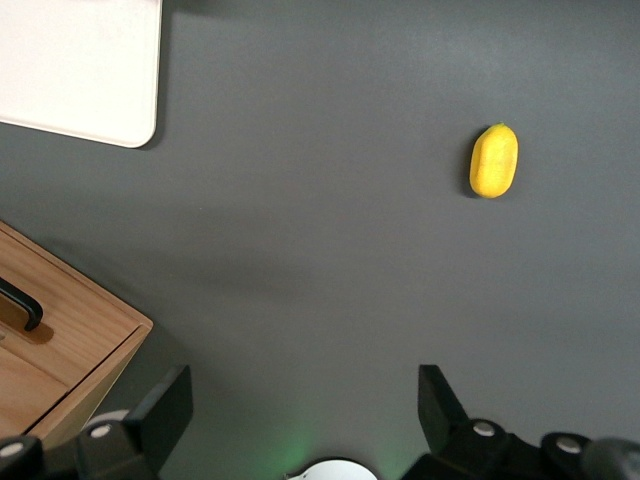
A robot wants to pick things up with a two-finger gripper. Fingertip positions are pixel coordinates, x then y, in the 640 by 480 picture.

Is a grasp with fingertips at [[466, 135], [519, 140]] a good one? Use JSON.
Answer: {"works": true}

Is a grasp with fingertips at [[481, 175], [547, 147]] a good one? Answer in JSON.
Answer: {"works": false, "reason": "finger_hits_object"}

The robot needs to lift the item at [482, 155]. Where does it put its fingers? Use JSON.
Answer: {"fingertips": [[456, 153], [522, 164]]}

